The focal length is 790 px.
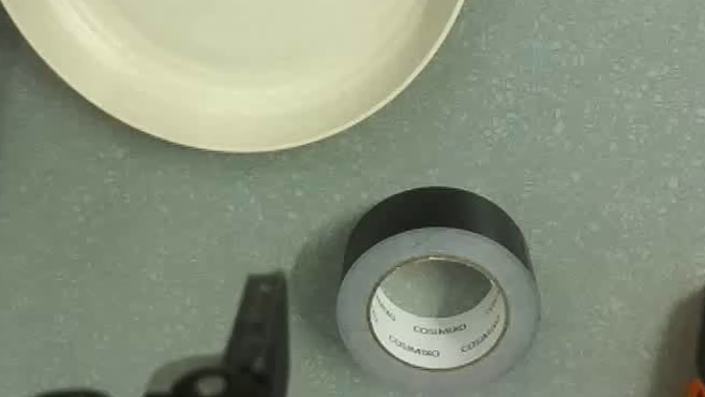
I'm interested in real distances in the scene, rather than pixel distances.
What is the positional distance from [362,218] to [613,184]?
149 mm

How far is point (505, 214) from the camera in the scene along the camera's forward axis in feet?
1.55

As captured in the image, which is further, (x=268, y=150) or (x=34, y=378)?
(x=34, y=378)

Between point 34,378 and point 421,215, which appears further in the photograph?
point 34,378

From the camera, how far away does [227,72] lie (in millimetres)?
444

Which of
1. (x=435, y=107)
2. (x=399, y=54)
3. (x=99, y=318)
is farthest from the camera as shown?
(x=99, y=318)

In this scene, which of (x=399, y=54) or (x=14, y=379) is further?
(x=14, y=379)

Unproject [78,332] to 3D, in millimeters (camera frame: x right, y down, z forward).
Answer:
(-192, 94, 548)

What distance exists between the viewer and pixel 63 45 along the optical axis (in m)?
0.43

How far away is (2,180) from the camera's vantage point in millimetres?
496

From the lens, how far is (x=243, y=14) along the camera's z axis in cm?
43.0

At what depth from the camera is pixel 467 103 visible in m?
0.45

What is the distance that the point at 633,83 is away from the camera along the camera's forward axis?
433 mm

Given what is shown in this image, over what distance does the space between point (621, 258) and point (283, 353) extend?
0.39 meters

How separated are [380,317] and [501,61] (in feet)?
0.56

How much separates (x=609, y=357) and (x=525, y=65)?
0.692ft

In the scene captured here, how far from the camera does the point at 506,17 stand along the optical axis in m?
0.42

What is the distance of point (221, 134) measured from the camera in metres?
0.44

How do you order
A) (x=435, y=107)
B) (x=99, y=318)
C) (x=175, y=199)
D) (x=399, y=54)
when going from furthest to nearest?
(x=99, y=318), (x=175, y=199), (x=435, y=107), (x=399, y=54)

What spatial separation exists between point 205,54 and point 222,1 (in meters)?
0.03

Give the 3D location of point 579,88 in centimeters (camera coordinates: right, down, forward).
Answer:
(12.5, -6.1, 43.8)

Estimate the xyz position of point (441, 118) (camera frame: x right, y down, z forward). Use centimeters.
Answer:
(5.1, -4.6, 45.2)

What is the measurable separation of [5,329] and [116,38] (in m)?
0.24
